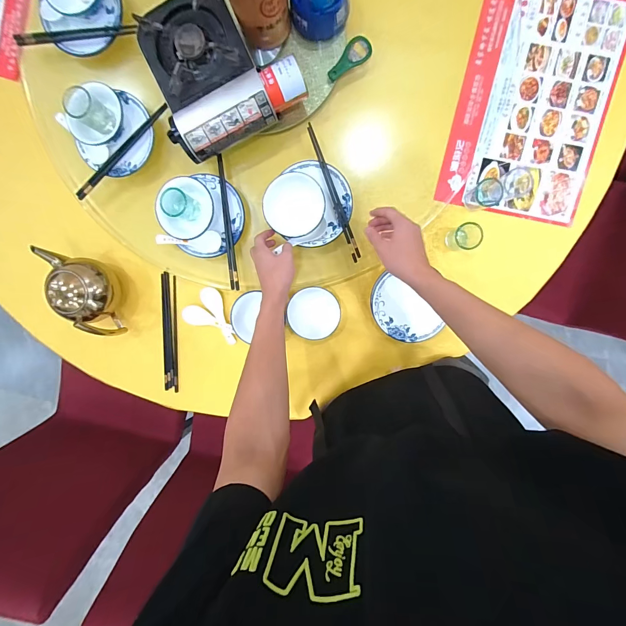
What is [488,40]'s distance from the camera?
2.013 feet

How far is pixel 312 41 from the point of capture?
0.632m

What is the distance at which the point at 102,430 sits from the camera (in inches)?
49.28

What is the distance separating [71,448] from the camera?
1.146 meters

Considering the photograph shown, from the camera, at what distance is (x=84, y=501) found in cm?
119.6

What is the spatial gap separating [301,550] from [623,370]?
1855 mm

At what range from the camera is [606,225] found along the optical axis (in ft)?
2.611

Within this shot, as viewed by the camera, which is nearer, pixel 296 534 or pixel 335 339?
pixel 296 534

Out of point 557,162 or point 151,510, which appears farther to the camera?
point 151,510

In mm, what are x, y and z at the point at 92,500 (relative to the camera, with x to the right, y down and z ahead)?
(-857, 729, 1226)

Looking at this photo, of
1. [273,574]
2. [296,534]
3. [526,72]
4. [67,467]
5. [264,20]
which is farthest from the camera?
[67,467]

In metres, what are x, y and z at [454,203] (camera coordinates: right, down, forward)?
(0.294, -0.227, 0.655)

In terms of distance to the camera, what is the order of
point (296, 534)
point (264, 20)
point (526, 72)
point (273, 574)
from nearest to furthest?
1. point (273, 574)
2. point (296, 534)
3. point (264, 20)
4. point (526, 72)

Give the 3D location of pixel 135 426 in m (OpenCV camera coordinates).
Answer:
(-0.765, 0.491, 1.364)

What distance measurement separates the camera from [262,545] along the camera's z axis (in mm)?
236

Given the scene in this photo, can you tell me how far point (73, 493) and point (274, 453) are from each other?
4.013 feet

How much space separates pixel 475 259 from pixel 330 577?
0.627 m

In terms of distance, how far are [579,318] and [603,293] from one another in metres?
0.093

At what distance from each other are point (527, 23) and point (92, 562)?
9.977 feet

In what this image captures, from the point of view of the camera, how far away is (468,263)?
0.670 meters

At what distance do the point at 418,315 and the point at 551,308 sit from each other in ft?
1.845

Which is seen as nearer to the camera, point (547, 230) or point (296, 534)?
point (296, 534)

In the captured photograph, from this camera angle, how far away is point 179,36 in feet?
1.804
